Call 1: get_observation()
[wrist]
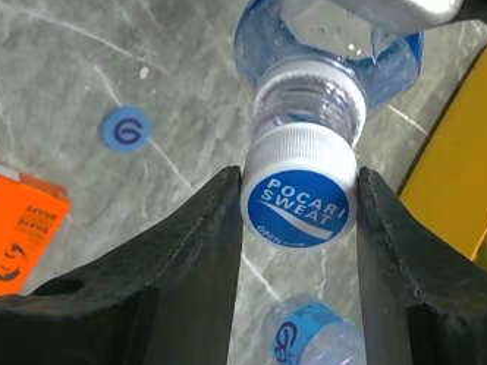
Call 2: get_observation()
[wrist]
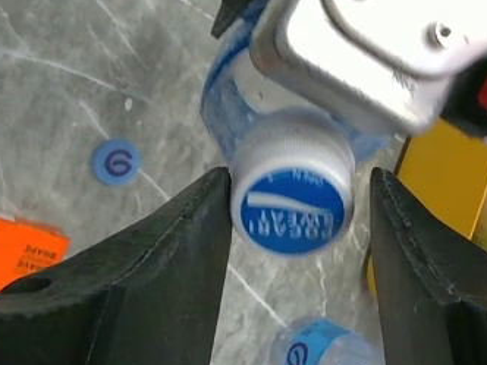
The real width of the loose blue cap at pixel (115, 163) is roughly 3cm.
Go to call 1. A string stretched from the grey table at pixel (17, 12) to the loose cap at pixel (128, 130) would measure 10cm.
